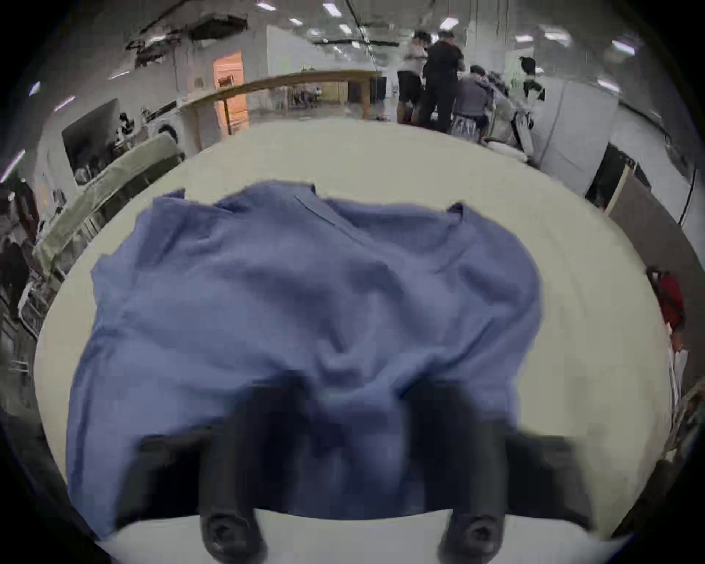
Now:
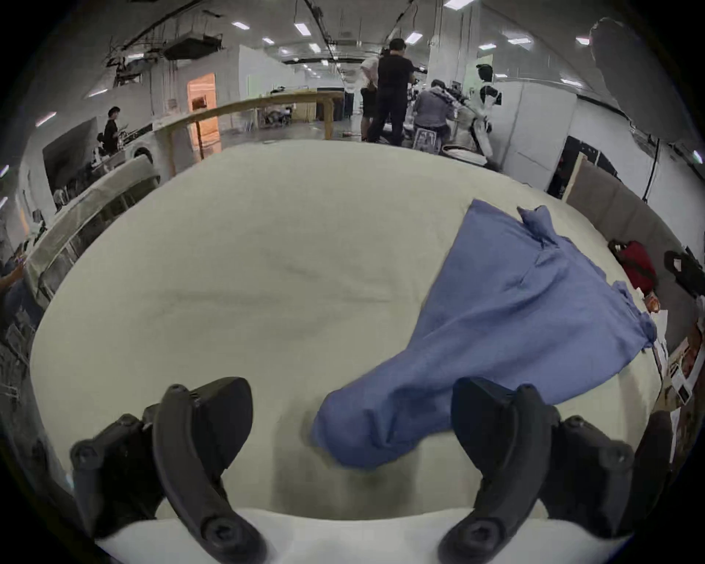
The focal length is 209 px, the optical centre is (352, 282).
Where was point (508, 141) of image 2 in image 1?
[547, 140]
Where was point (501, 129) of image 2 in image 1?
[541, 126]
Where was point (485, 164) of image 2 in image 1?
[527, 161]
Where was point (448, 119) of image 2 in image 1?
[487, 110]
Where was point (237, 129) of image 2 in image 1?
[266, 108]
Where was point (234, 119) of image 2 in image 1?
[263, 97]
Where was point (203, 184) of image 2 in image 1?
[231, 163]
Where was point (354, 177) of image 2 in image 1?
[420, 168]
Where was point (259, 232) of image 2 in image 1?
[314, 238]
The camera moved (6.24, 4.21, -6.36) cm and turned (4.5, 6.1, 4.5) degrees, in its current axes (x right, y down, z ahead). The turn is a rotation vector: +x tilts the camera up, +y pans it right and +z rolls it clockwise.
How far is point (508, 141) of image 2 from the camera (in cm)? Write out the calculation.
Match in image 1: (547, 140)
Lens distortion: too large to triangulate
Depth ~ 215.4 cm
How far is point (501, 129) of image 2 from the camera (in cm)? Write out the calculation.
Match in image 1: (541, 126)
Lens distortion: too large to triangulate
Depth ~ 221.1 cm
